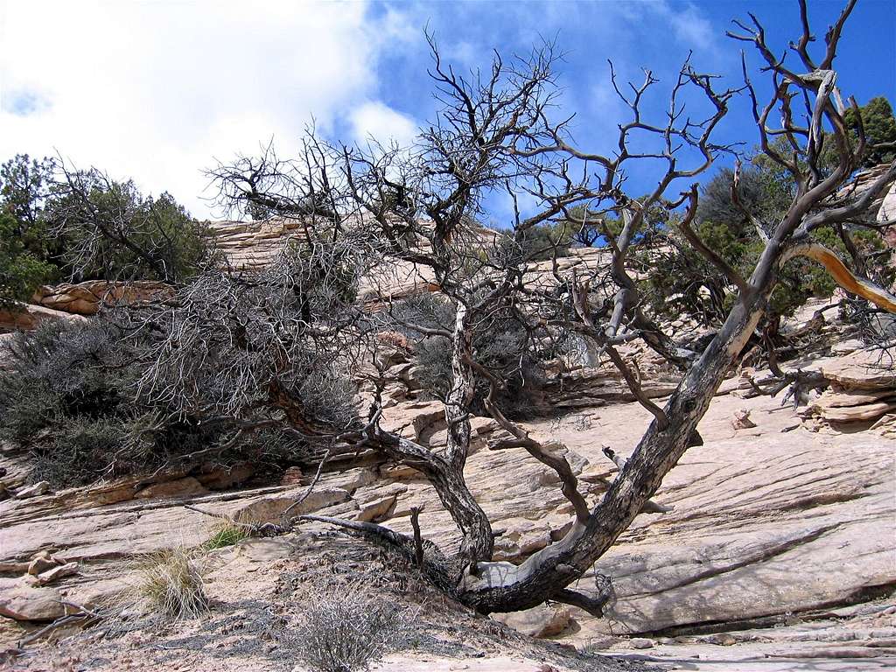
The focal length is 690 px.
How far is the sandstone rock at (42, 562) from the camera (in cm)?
654.3
